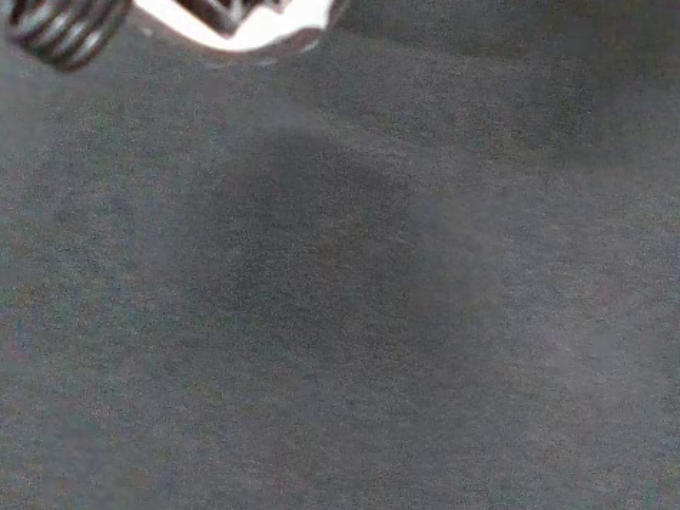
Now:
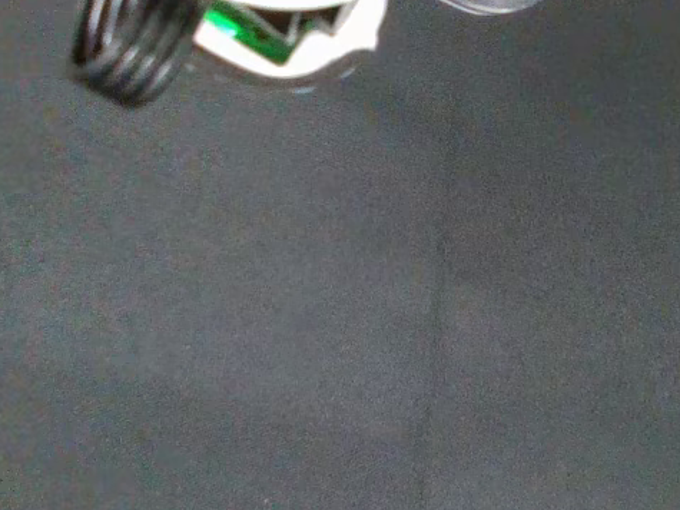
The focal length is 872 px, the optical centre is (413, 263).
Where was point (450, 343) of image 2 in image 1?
out of view
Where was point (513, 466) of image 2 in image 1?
out of view
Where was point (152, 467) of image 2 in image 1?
[164, 496]
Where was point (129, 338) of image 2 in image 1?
[119, 248]
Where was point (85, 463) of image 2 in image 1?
[27, 496]
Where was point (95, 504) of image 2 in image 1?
out of view
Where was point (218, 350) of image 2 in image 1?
[290, 256]
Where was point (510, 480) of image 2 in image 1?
out of view
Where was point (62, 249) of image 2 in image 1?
out of view
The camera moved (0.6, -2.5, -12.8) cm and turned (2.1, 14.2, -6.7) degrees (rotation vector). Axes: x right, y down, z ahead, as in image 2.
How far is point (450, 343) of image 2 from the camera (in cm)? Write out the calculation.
In image 1: out of view, so can't triangulate
Estimated depth: about 27.7 cm
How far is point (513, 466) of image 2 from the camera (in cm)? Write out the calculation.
In image 1: out of view, so can't triangulate
Estimated depth: about 26.5 cm
